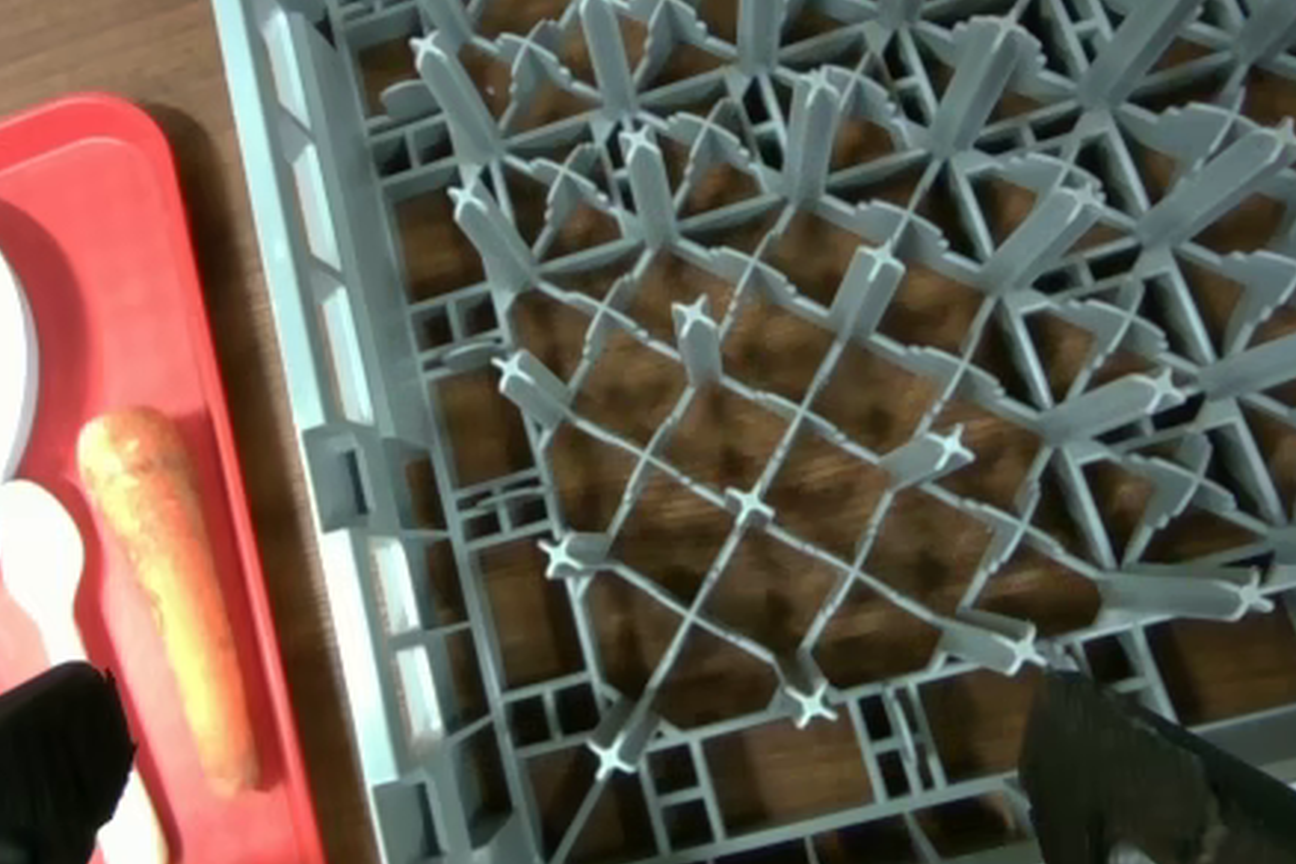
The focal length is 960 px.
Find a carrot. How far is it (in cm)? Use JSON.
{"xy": [134, 457], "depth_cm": 34.2}
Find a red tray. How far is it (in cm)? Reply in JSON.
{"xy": [60, 176], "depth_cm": 41.1}
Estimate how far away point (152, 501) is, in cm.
34.2
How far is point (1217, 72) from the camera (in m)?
0.325
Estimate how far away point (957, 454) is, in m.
0.244
